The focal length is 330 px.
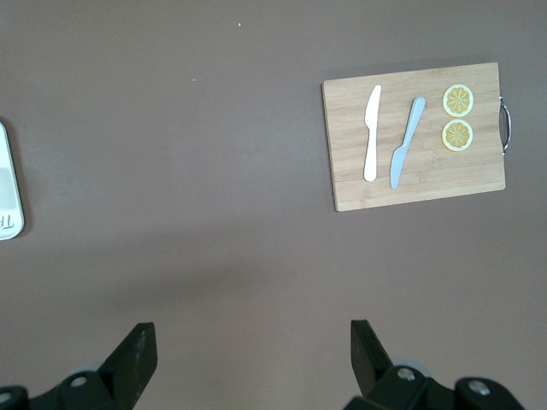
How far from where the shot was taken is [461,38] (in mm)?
609

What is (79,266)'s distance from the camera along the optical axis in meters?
0.603

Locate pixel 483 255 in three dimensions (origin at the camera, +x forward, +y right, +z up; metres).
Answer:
(0.645, 0.409, -0.097)

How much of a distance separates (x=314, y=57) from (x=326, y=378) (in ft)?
2.009

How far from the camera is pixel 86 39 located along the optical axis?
0.572 metres

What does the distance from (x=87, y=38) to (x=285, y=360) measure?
0.690 metres

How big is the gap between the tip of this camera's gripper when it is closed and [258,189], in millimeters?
456

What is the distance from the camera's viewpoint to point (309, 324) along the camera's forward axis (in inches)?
25.05

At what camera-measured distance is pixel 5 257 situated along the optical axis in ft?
1.948

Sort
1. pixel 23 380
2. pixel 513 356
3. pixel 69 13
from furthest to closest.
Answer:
pixel 513 356
pixel 23 380
pixel 69 13

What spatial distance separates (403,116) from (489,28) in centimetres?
23.4

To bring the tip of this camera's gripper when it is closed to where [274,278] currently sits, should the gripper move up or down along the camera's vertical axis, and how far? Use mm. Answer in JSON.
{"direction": "down", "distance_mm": 76}

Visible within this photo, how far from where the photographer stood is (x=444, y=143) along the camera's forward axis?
2.010ft

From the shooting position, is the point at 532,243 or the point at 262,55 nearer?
the point at 262,55

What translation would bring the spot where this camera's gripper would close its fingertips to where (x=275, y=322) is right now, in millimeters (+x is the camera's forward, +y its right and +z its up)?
(469, 11, -163)

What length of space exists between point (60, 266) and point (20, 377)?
226 mm

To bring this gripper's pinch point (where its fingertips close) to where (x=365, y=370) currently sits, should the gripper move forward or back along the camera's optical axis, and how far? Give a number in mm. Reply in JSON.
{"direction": "back", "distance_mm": 38}

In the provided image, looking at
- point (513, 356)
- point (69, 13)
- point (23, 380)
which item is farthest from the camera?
point (513, 356)

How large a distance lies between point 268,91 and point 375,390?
1.851ft

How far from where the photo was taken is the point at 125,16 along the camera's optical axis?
0.573 metres

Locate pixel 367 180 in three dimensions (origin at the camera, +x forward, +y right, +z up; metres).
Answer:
(0.606, 0.169, 0.047)

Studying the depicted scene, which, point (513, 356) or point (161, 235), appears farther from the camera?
point (513, 356)

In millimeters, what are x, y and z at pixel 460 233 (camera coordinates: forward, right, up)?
(639, 359, -53)

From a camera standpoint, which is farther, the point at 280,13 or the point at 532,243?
the point at 532,243

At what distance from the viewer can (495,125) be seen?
0.618 meters

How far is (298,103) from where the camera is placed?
1.974 ft

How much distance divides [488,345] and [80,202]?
83.6 centimetres
